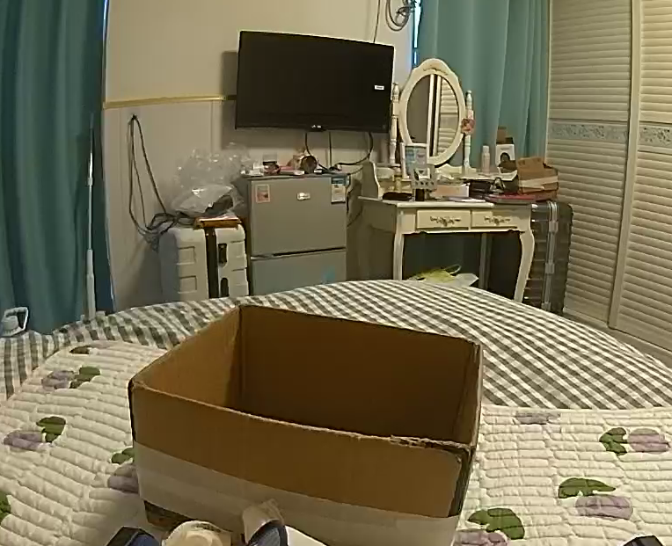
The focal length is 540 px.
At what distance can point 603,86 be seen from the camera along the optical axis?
8.043 ft

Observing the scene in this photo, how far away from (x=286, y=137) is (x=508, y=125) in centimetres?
121.7

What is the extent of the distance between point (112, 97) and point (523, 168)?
1884 millimetres

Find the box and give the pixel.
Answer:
(304, 456)

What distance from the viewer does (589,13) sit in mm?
2463

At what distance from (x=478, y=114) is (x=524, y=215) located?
2.033ft

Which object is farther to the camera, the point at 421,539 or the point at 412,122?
the point at 412,122

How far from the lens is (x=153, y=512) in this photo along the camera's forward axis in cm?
34.3

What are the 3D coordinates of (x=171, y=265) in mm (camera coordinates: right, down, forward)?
(-622, -45, 1997)

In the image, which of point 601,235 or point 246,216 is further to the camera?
point 601,235

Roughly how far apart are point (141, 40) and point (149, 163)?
55.0cm

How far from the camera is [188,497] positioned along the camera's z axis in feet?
1.052

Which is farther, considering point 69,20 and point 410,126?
point 410,126

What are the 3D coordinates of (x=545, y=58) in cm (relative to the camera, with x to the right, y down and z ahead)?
(113.6, -126.8, 276.5)

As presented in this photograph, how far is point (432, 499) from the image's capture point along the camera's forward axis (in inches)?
11.27

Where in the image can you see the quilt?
[612, 535]

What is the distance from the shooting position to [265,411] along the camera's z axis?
1.620 ft

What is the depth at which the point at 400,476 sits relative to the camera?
286 millimetres

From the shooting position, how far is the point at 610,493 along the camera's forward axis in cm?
37.6
